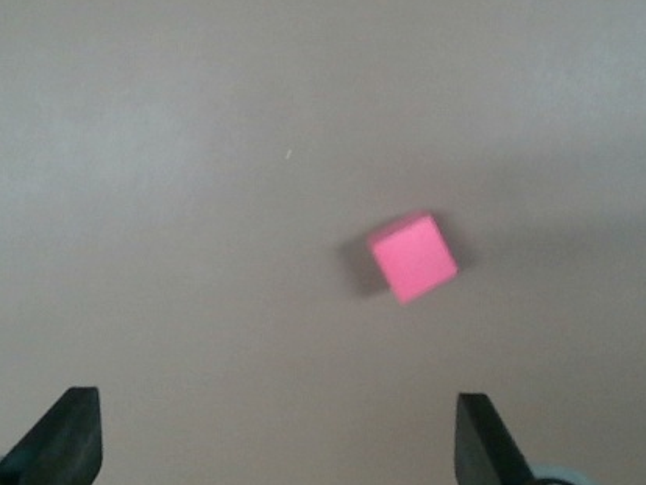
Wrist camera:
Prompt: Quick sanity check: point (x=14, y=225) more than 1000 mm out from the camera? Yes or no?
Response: no

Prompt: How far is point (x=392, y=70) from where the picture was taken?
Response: About 588 mm from the camera.

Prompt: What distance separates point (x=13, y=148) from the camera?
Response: 591 mm, roughly.

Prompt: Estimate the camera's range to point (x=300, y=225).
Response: 607 mm from the camera.

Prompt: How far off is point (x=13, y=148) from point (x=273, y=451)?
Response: Somewhere around 405 mm.

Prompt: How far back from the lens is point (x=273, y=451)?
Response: Estimated at 640 mm.

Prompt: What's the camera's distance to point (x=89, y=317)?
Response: Around 616 mm.

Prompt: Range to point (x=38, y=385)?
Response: I'd estimate 625 mm.

